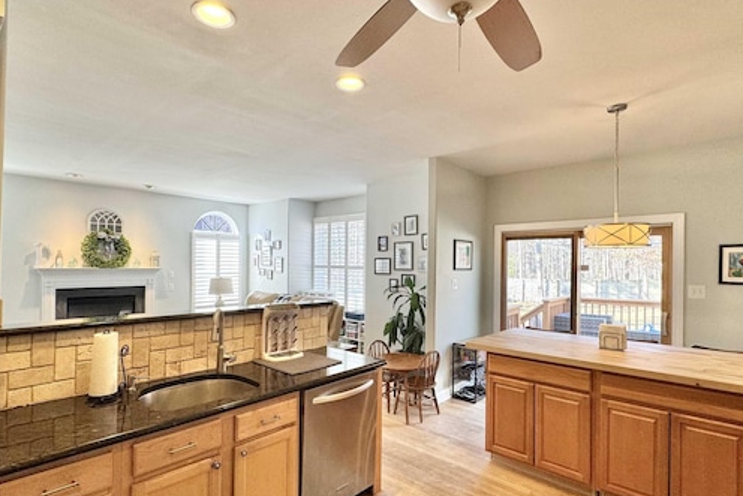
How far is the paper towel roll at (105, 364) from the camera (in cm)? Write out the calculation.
Edges: (107, 331), (102, 398)
Physical size ≈ 30.8 cm
Size in pixels = √((107 - 102)² + (398 - 331)²) = 67 px
Focal length ≈ 380 px
Depth = focal length · physical size / size in pixels = 380 · 30.8 / 67 = 174.7 cm
